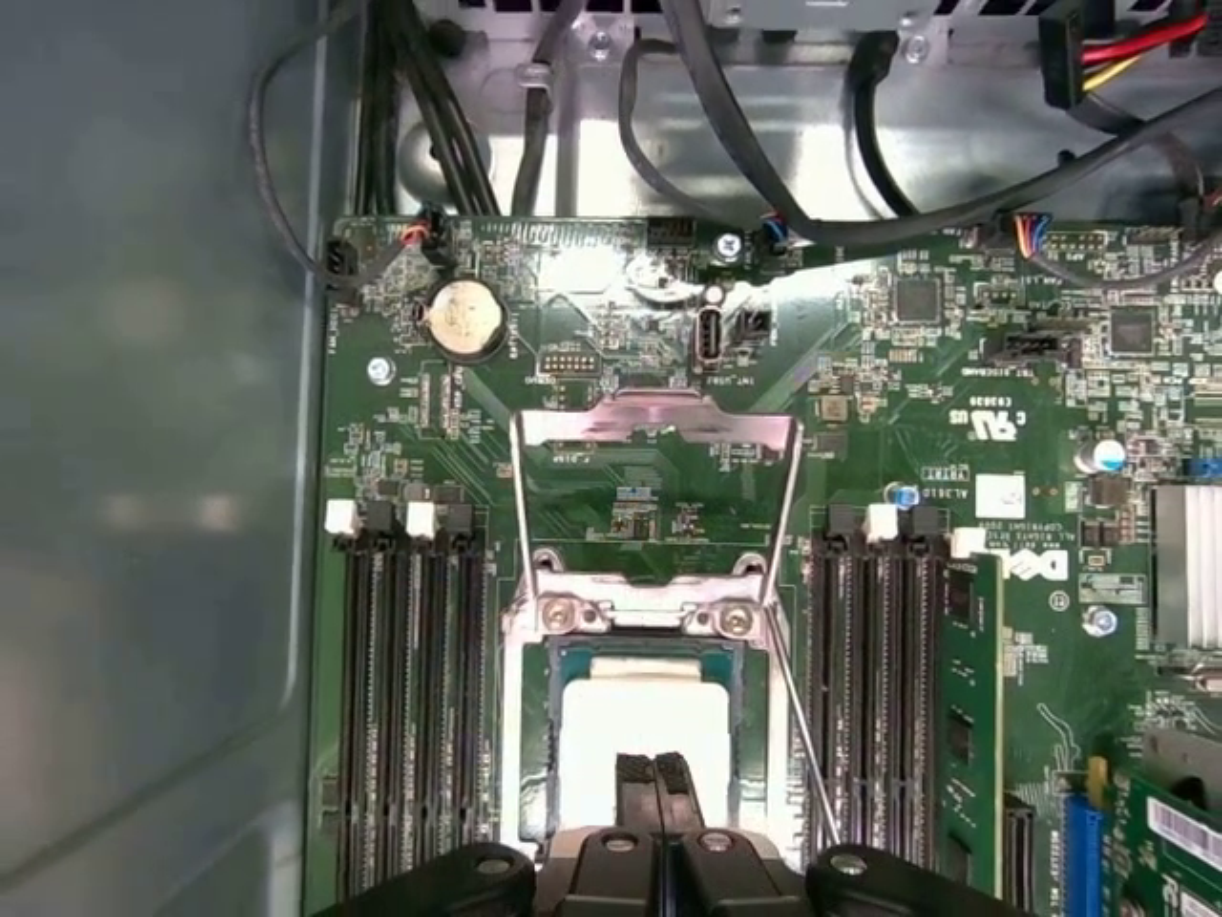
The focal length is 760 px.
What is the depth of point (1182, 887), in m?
0.16
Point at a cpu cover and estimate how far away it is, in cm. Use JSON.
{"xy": [659, 409], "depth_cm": 20.5}
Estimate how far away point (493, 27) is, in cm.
22.4
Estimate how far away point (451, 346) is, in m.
0.20
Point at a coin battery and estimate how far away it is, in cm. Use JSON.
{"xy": [463, 318], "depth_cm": 20.2}
